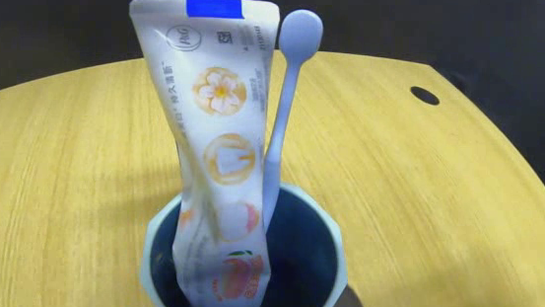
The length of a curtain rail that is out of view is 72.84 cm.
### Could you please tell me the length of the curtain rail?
The curtain rail is 72.84 cm long.

### Is the point at [108, 238] less than 42cm away from where the picture was taken? (yes/no)
Yes

### Which of the two, the point at [210, 92] or the wooden desk located at [1, 258], is further from the camera?
The wooden desk located at [1, 258]

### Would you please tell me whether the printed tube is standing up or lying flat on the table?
The tube is standing up, leaning slightly inside the cup.

### Is it more than 5.6cm from the camera to the white toothpaste tube located at [218, 149]? (yes/no)
Yes

### What is the distance between the camera and the point at [351, 20] in centimeters?
49cm

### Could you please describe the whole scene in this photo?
A dark blue-green cup with a paler rim stands on a light wooden table, holding a white tube printed with flower and fruit pictures and a slender pale stick with a rounded end. The table has a curved edge and a small dark oval spot near the right side. The background beyond the table is dark.

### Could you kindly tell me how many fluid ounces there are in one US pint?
There are 16 US fluid ounces in one US pint.

